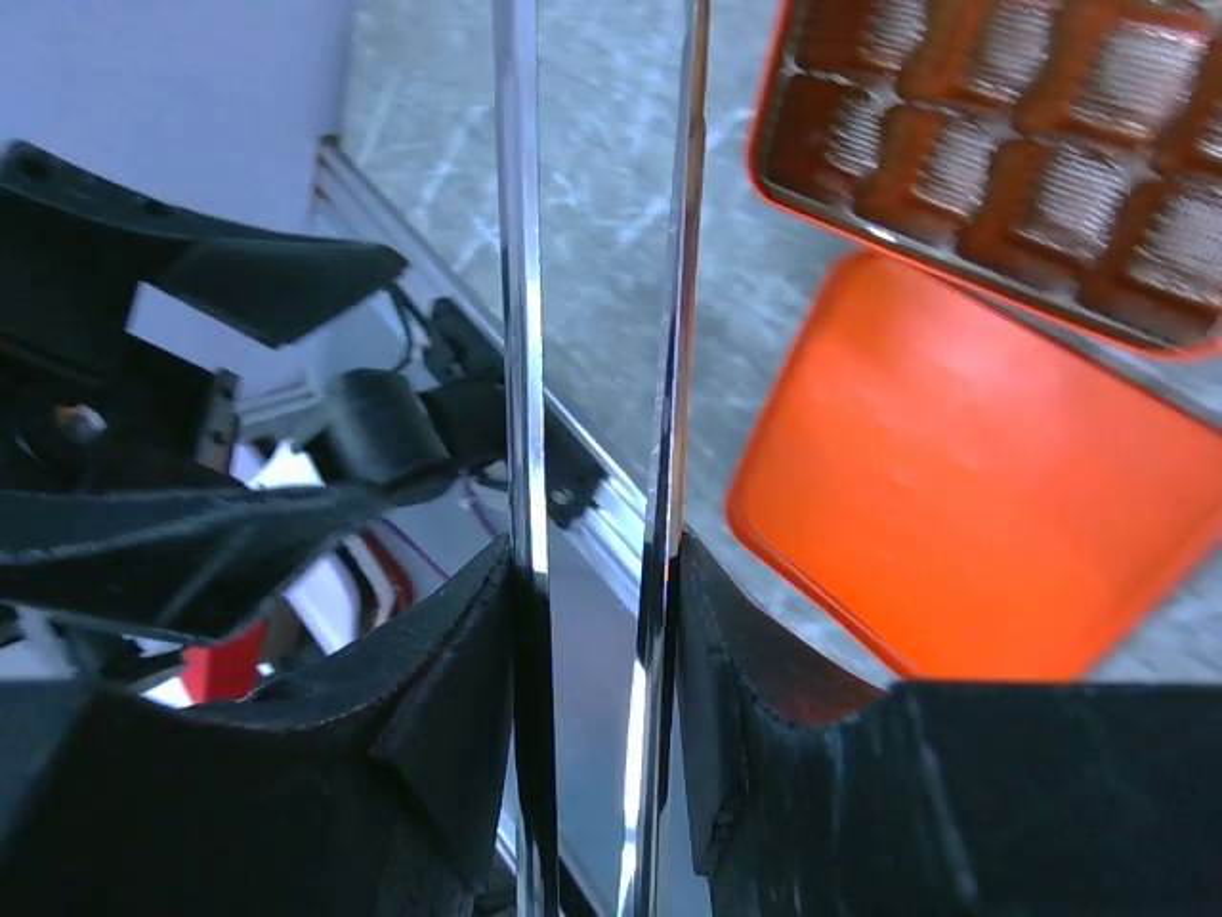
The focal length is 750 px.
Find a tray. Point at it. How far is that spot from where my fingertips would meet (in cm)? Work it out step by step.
Where the fingertips would meet: at (598, 548), depth: about 14.9 cm
Tray: at (986, 505), depth: about 33.5 cm
Forward = object depth - fingertip depth = 33.5 - 14.9 = 18.6 cm
Right of the fingertips: about 16.7 cm
Down from the fingertips: about 0.4 cm
Distance = sqrt(forward^2 + right^2 + down^2) = sqrt(18.6^2 + 16.7^2 + 0.4^2) = 25.0 cm
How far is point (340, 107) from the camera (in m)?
0.608
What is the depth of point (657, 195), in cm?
41.2
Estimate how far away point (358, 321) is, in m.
0.695
